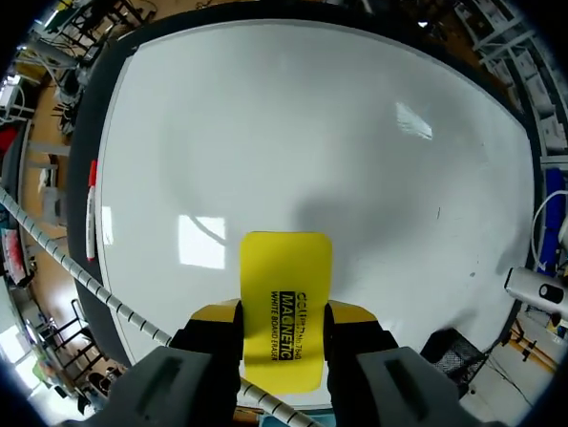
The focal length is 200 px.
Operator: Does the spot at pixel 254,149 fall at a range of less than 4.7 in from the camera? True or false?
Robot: false
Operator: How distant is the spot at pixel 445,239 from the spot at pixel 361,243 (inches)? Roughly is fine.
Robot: Close to 5 in.
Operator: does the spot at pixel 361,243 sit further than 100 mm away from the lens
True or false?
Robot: true
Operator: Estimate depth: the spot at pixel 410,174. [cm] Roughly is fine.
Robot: Looks like 19 cm.
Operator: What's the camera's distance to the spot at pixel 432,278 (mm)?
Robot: Roughly 197 mm from the viewpoint.
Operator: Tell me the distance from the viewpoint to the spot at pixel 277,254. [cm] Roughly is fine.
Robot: Approximately 10 cm.
